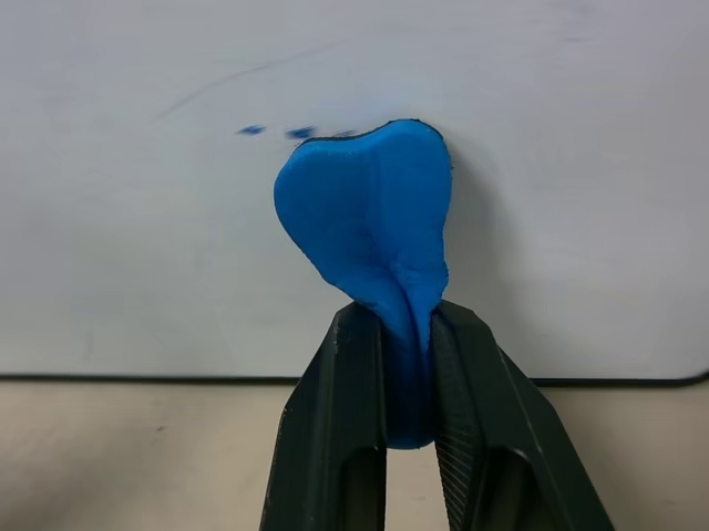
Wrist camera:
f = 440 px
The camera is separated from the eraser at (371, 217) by three inches.
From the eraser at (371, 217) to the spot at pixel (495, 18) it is two inches.
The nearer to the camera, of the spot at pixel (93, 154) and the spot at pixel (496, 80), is the spot at pixel (496, 80).
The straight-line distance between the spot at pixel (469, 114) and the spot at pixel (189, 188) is three inches.
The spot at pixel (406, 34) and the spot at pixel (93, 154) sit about three inches from each other.
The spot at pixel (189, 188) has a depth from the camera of five inches.
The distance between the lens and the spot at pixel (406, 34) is three inches.
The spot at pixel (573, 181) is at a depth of four inches.
